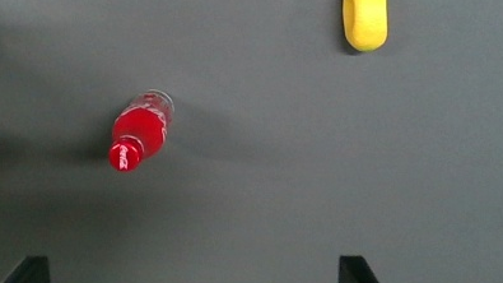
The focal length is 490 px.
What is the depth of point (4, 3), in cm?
58.0
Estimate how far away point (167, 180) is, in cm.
62.1
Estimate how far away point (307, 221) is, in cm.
63.1
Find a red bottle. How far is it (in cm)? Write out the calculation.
Position in the image: (141, 125)
Endpoints: (115, 122), (165, 139)
Span in the image = √((165 - 115)² + (139 - 122)²) = 53 px
Physical span ≈ 5.2 cm
Depth = focal length × physical span / span in the image = 490 × 5.2 / 53 = 48.1 cm
